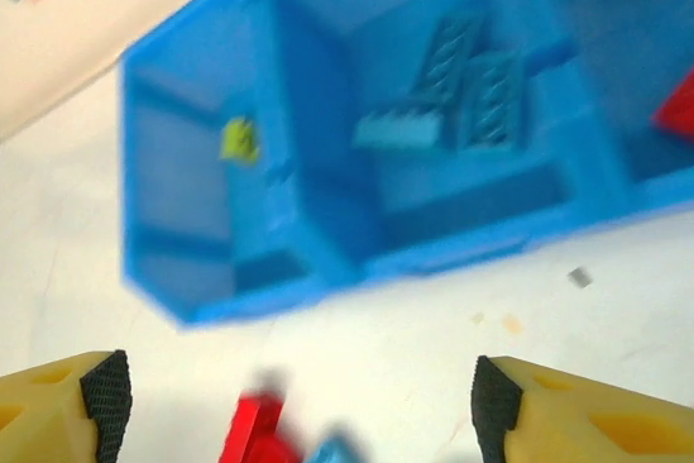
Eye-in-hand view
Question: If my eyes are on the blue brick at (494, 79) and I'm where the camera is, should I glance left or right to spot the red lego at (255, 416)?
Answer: left

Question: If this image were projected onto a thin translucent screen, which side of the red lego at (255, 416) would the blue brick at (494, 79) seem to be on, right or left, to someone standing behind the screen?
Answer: left

